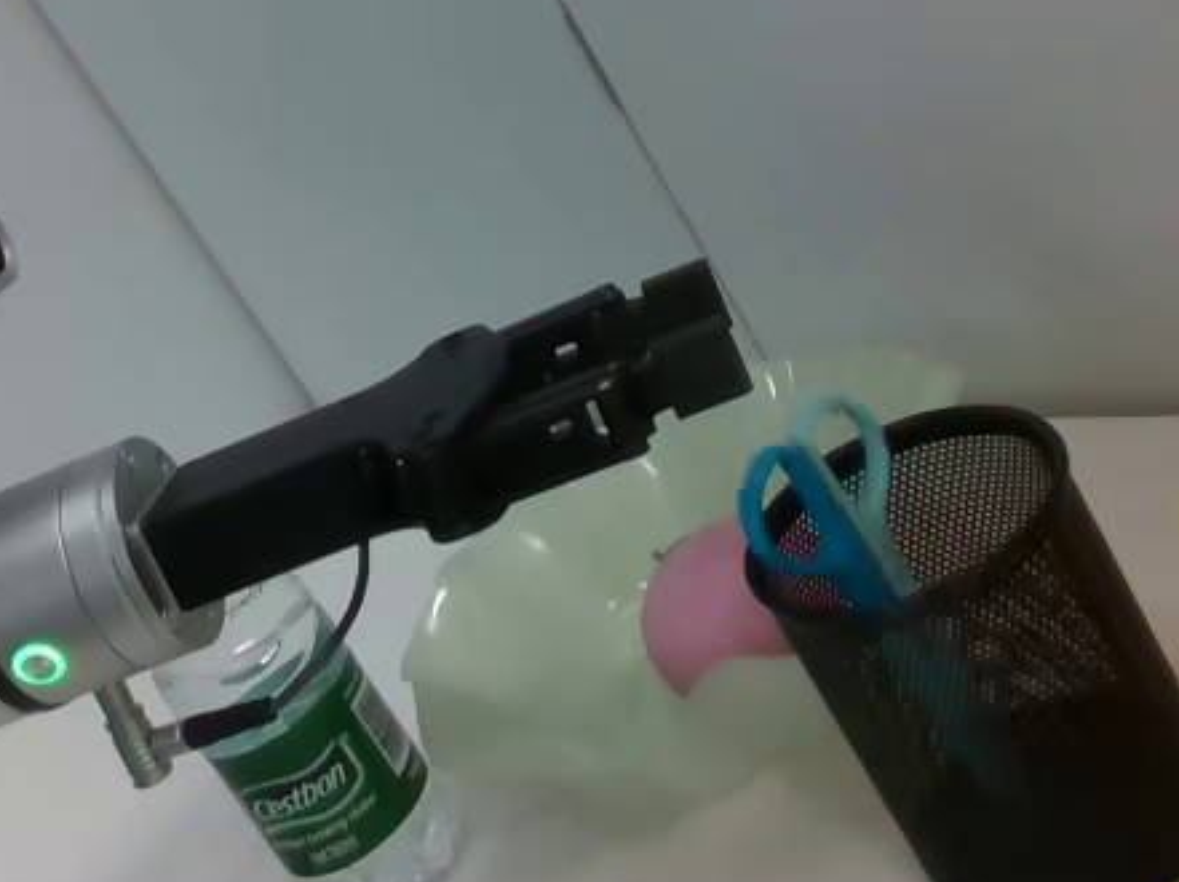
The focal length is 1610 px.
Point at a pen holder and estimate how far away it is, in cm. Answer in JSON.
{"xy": [1041, 706], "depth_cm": 37.3}
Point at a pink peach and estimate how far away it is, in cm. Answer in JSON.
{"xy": [709, 610], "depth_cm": 51.3}
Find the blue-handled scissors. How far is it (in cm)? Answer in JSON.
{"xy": [838, 493], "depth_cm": 41.0}
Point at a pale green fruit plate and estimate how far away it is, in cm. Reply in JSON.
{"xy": [557, 640], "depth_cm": 60.8}
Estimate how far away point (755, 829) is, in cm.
49.0
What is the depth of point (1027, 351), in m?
0.598
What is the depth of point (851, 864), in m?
0.455
